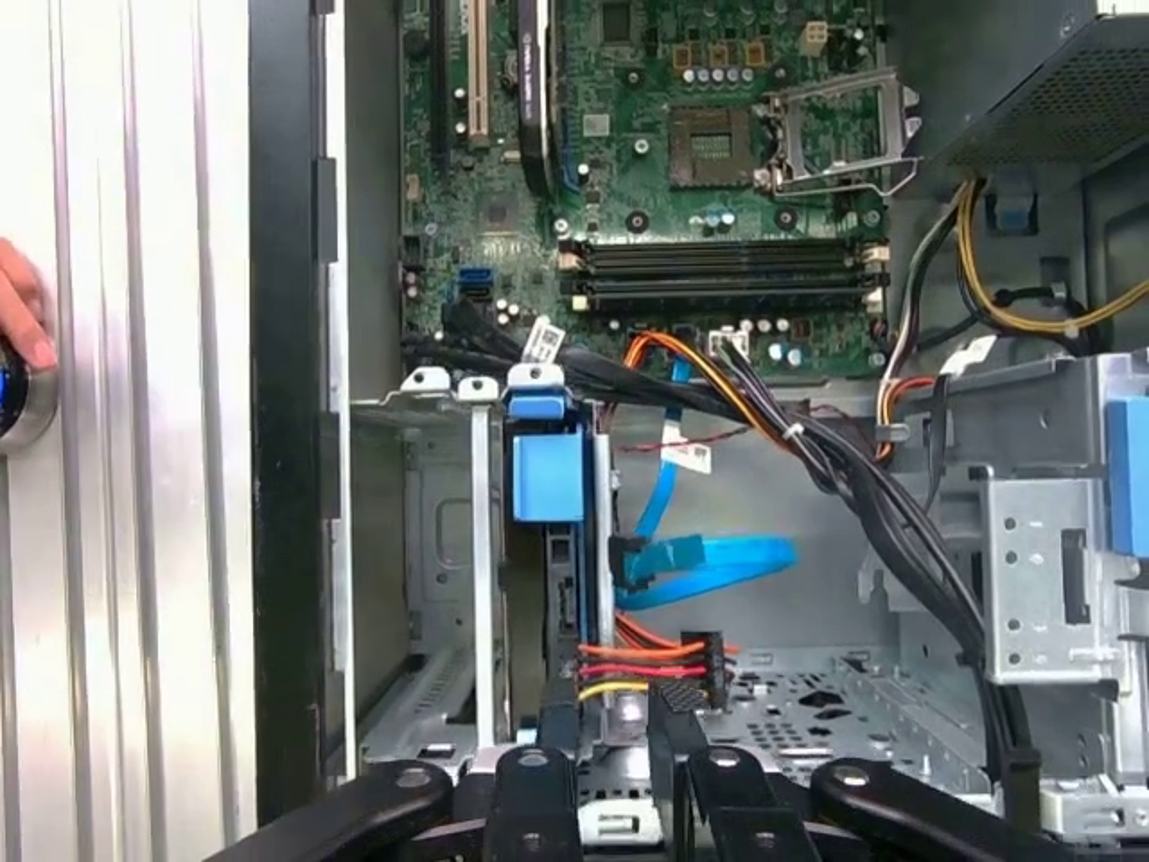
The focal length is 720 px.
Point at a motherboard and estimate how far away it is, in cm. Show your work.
Pixel: (593, 142)
Edge pixels: (404, 190), (877, 190)
Apparent span = 877 - 404 = 473 px
True span ≈ 24.1 cm
Distance from the camera = focal length * true span / apparent span = 720 * 24.1 / 473 = 36.7 cm
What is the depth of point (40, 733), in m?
0.390
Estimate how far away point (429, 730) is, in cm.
25.0
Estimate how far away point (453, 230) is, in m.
0.370
